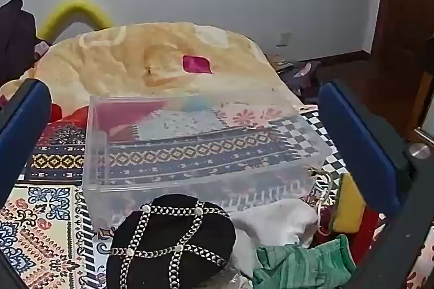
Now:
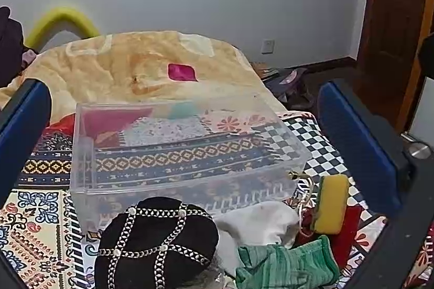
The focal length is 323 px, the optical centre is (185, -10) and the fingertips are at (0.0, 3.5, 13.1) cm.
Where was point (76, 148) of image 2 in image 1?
[89, 142]
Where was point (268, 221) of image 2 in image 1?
[286, 220]
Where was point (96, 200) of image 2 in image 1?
[109, 197]
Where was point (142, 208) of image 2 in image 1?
[157, 206]
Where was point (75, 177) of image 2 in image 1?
[88, 172]
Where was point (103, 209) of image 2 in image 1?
[116, 206]
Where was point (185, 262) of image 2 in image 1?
[201, 263]
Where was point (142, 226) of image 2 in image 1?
[156, 225]
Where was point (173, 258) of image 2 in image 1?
[188, 258]
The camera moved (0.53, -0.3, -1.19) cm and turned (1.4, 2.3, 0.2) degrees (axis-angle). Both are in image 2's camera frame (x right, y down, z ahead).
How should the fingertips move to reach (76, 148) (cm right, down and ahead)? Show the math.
Match in image 1: (89, 142)
Lens distortion: too large to triangulate
Estimated depth ≈ 30.0 cm
Right of the camera ≈ -11.7 cm
Down from the camera ≈ 17.0 cm
Offset = (right, down, depth) − fingertips = (-11.7, 17.0, 30.0) − (0.0, 3.5, 13.1) = (-11.7, 13.5, 16.9) cm
Would the fingertips close on that exact spot? no
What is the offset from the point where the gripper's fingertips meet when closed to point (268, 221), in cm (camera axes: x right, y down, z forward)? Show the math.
Match in image 1: (286, 220)
Lens distortion: too large to triangulate
Estimated depth ≈ 24.2 cm
Right of the camera ≈ 7.9 cm
Down from the camera ≈ 22.1 cm
Offset = (right, down, depth) − fingertips = (7.9, 22.1, 24.2) − (0.0, 3.5, 13.1) = (7.9, 18.6, 11.1) cm
Would the fingertips close on that exact spot? no
